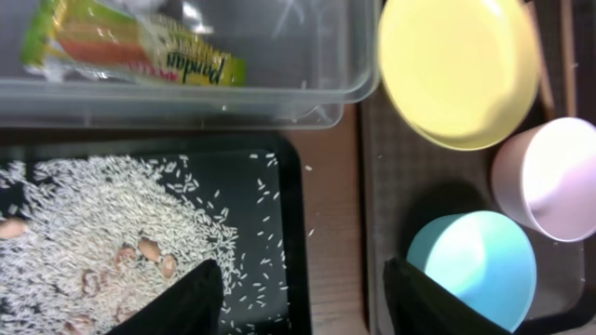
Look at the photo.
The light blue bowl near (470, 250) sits 27.9 cm from the gripper's fingertips.
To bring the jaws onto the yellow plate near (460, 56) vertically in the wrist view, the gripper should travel 4.0 cm up.
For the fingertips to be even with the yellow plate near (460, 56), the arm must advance 26.1 cm.
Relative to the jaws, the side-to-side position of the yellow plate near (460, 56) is 16.6 cm right.
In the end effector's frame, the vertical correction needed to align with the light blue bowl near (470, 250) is 13.8 cm down.
